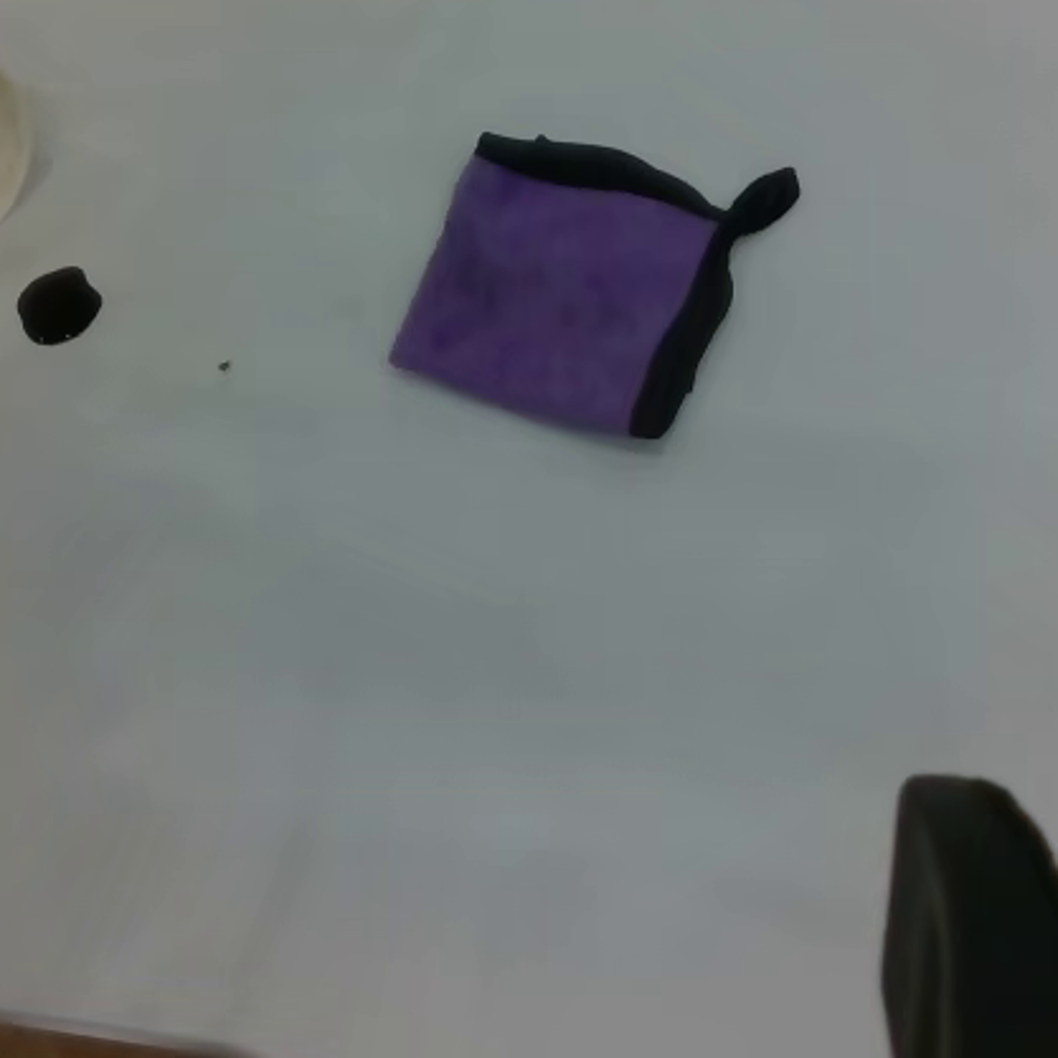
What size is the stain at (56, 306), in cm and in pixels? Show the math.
Real size: about 2.9 cm
Edge pixels: (24, 323), (92, 289)
Apparent size = sqrt((92 - 24)^2 + (323 - 289)^2) = 76 px
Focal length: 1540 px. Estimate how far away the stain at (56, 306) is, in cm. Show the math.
Distance from the camera = focal length * real size / apparent size = 1540 * 2.9 / 76 = 58.8 cm
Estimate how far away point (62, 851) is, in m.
0.49
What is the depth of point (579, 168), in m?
0.63
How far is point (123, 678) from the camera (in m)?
0.53
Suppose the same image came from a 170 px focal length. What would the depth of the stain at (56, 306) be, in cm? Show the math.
Distance from the camera = focal length * real size / apparent size = 170 * 2.9 / 76 = 6.5 cm
